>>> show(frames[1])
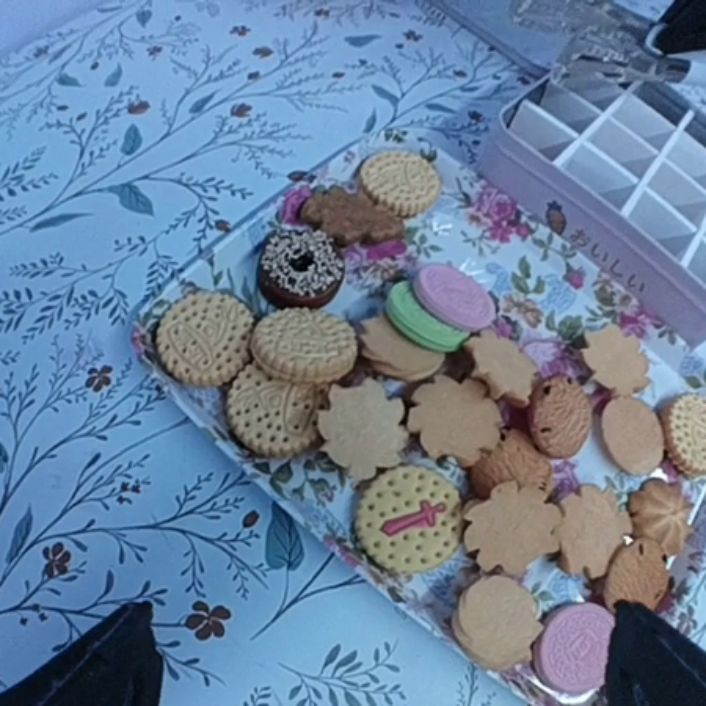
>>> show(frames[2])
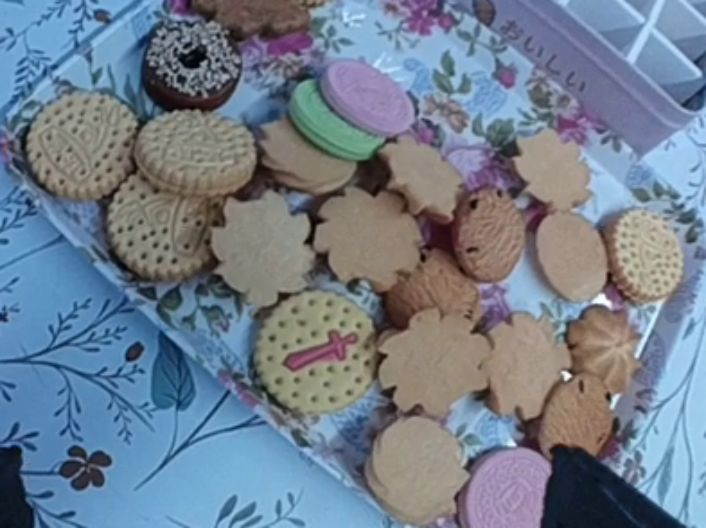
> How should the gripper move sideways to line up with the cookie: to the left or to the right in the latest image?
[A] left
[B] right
[A]
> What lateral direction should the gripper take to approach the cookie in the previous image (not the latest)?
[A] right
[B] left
[B]
